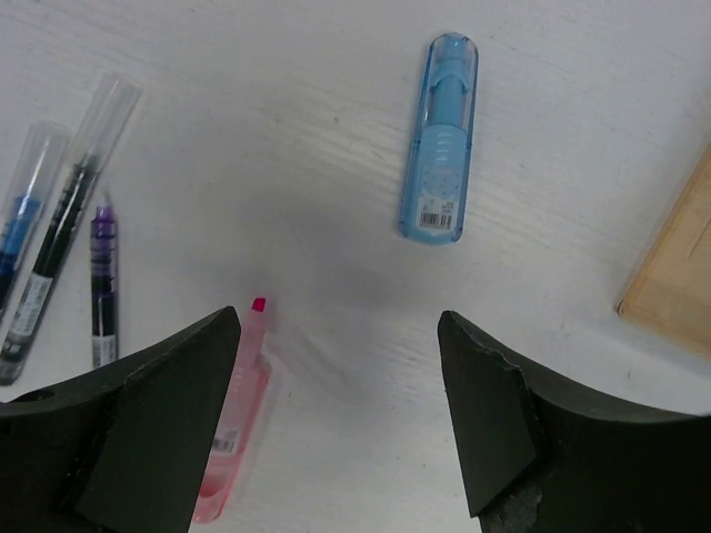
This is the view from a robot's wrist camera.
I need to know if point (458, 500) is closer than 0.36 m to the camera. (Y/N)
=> Y
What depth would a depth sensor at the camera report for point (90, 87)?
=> 0.181 m
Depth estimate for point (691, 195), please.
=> 0.195 m
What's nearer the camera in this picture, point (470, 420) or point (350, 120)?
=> point (470, 420)
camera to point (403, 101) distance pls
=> 0.185 m
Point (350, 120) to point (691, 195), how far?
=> 0.157 m
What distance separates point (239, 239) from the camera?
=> 0.194 m
